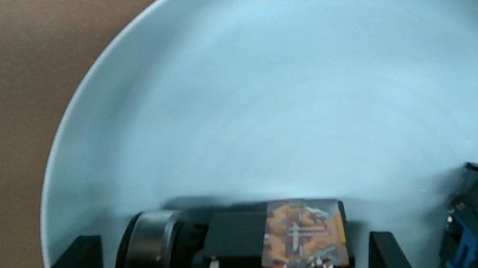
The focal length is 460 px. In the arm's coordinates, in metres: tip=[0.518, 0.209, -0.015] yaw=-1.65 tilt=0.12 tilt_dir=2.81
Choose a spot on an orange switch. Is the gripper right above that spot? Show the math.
Orange switch: pixel (275, 255)
Where the gripper would land: (238, 244)
Gap right in the picture ≈ 0.015 m
Gap up in the picture ≈ 0.019 m (measured parallel to the ground, though from here the point appears below the landing spot)
Picture right, in the arm's axes = (cos(yaw), sin(yaw)) = (cos(-1.65), sin(-1.65)) = (-0.079, -0.997)
Picture up, in the arm's axes = (-sin(yaw), cos(yaw)) = (0.997, -0.079)
Move = gap right × picture right + gap up × picture up = 0.015 × (-0.079, -0.997) + 0.019 × (0.997, -0.079) = (0.018, -0.016) m
Target = tip + move = (0.518, 0.209) + (0.018, -0.016) = (0.536, 0.193) m
Distance to move = √(0.018² + (-0.016)²) = 0.024 m
Lined up (within 0.02 m)? 0.024 ≥ 0.02, so no
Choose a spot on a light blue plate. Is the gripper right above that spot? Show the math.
Light blue plate: pixel (335, 65)
Where the gripper would land: (238, 244)
Gap right in the picture ≈ 0.033 m
Gap up in the picture ≈ 0.066 m
Picture right, in the arm's axes = (cos(yaw), sin(yaw)) = (cos(-1.65), sin(-1.65)) = (-0.079, -0.997)
Picture up, in the arm's axes = (-sin(yaw), cos(yaw)) = (0.997, -0.079)
Move = gap right × picture right + gap up × picture up = 0.033 × (-0.079, -0.997) + 0.066 × (0.997, -0.079) = (0.063, -0.038) m
Target = tip + move = (0.518, 0.209) + (0.063, -0.038) = (0.581, 0.171) m
Distance to move = √(0.063² + (-0.038)²) = 0.074 m
Lined up (within 0.02 m)? 0.074 ≥ 0.02, so no
